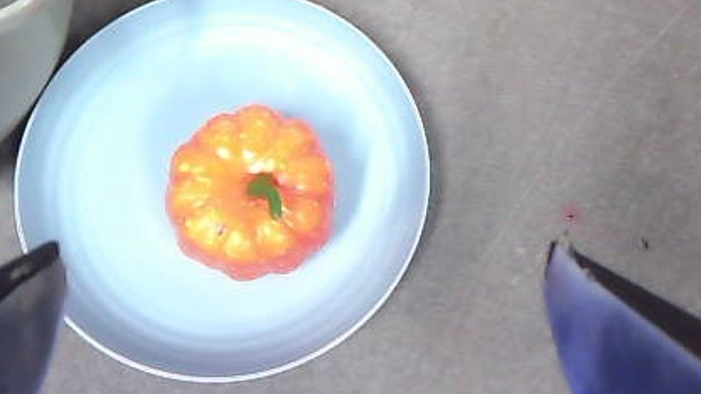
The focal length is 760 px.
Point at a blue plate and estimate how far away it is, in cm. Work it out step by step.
Pixel: (100, 186)
Edge pixels: (126, 13), (323, 351)
Span in the image = sqrt((323 - 126)^2 + (351 - 13)^2) = 391 px
True span: about 19.8 cm
Depth = focal length * true span / span in the image = 760 * 19.8 / 391 = 38.5 cm
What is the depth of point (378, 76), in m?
0.394
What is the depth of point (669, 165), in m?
0.392
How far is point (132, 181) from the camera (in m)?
0.390
